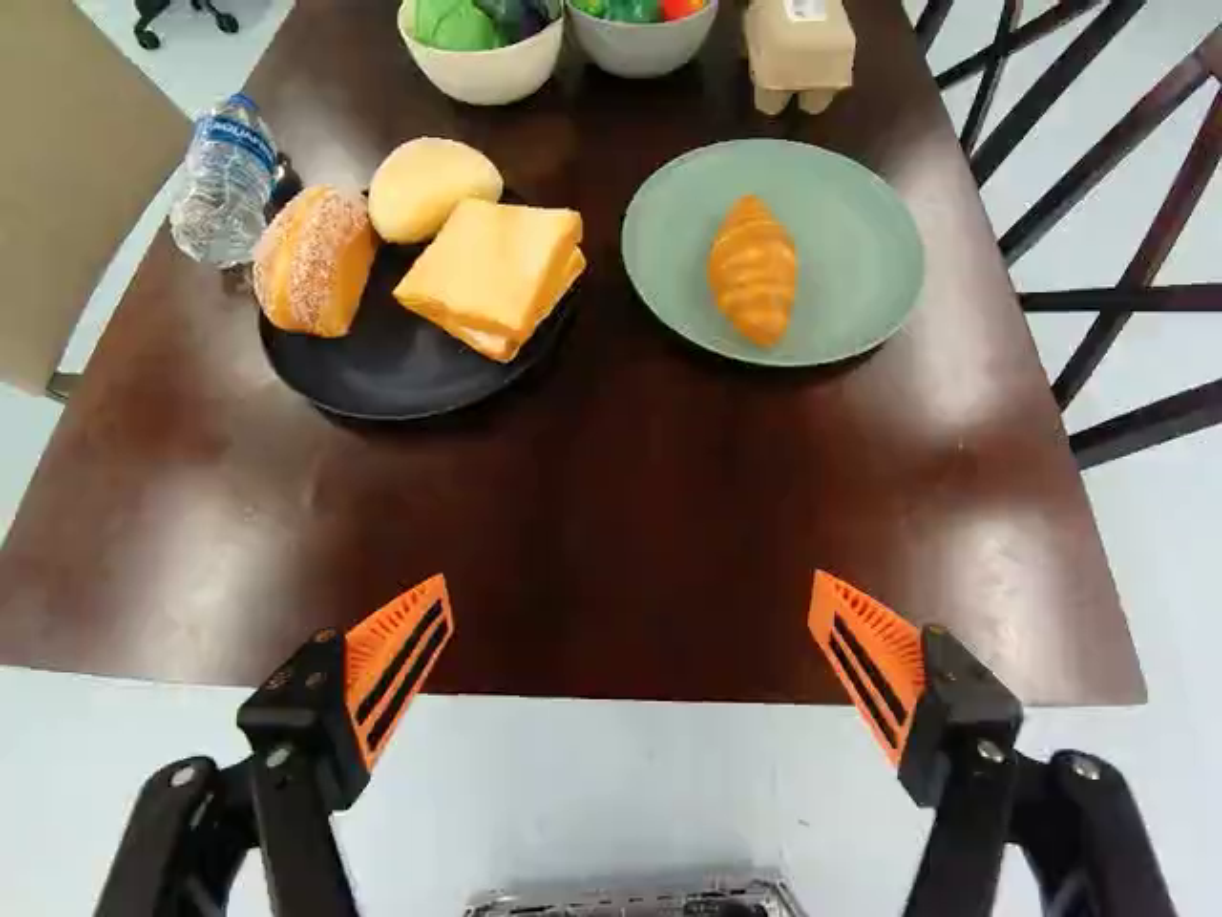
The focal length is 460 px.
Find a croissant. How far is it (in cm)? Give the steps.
Position in the image: (755, 272)
Edge pixels: (709, 271), (795, 271)
Span in the image = 795 - 709 = 86 px
Physical span ~ 6.5 cm
Distance = focal length * physical span / span in the image = 460 * 6.5 / 86 = 34.8 cm
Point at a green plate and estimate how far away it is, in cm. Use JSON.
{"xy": [871, 247], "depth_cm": 39.3}
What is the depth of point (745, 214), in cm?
36.6
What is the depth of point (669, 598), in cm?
29.7
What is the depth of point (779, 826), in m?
0.84
